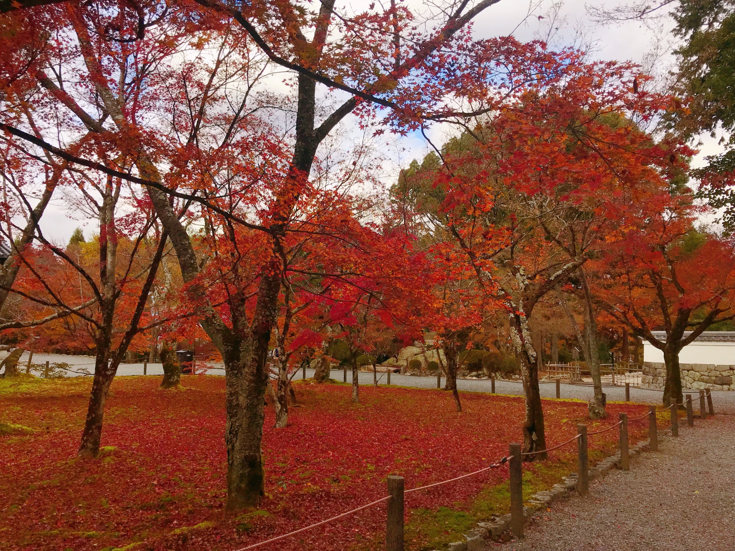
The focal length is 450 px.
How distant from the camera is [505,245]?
10.2 meters

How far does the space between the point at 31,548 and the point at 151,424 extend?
6717mm

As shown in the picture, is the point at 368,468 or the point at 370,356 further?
the point at 370,356

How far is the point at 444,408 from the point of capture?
15250 mm

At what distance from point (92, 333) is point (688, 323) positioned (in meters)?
17.4

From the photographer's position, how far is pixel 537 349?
2834 cm

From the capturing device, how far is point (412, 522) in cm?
539

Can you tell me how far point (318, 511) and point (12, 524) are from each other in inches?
135

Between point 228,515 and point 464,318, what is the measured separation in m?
9.82

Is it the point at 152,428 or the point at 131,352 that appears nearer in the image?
the point at 152,428

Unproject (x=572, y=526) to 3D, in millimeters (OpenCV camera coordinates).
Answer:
(2599, 3187, 5664)

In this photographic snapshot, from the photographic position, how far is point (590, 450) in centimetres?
935

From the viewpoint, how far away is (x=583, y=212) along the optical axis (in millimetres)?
12492

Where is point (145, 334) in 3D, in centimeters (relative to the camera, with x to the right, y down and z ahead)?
(-788, 208, 1582)

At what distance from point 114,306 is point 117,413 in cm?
579

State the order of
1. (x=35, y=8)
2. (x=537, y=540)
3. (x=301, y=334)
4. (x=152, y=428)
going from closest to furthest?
(x=35, y=8) < (x=537, y=540) < (x=152, y=428) < (x=301, y=334)

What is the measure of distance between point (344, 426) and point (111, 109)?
8636 mm

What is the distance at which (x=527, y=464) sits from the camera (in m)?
8.03

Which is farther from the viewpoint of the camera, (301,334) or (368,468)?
(301,334)

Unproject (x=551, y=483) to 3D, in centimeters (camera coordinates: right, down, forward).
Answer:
(295, 334, 716)

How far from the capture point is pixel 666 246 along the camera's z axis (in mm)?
14711

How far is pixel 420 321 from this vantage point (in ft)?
38.6

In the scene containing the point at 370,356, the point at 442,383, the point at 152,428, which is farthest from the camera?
the point at 370,356
